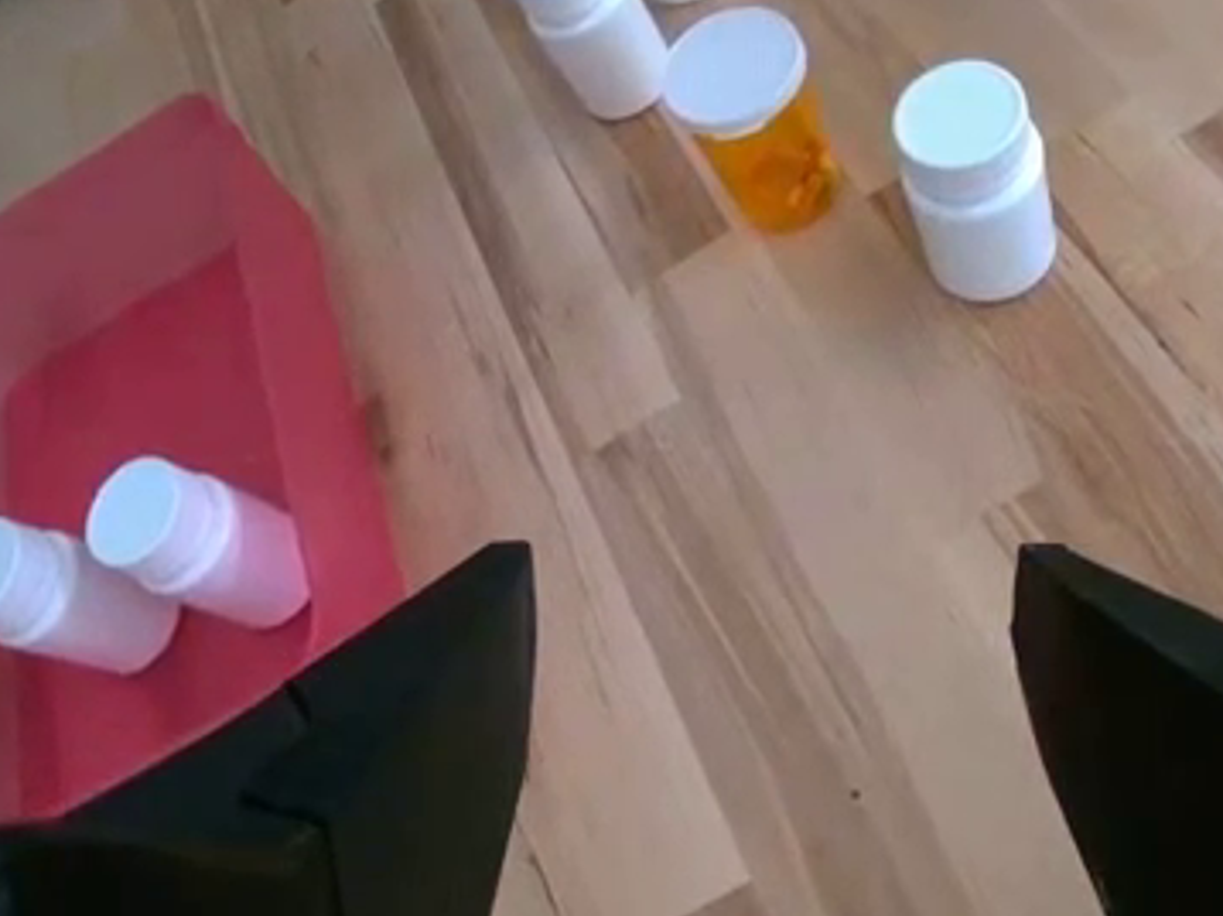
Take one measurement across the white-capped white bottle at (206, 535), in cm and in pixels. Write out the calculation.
Physical size ≈ 3.9 cm
Edge pixels: (182, 600), (225, 485)
Size in pixels = √((225 - 182)² + (600 - 485)²) = 123 px
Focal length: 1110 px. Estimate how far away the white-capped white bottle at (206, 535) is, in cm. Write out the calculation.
Depth = focal length × physical size / size in pixels = 1110 × 3.9 / 123 = 35.2 cm
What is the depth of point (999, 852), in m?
0.282
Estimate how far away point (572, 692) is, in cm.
34.2
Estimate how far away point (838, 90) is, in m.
0.404
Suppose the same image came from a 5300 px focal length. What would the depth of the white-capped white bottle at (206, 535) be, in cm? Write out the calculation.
Depth = focal length × physical size / size in pixels = 5300 × 3.9 / 123 = 168.0 cm
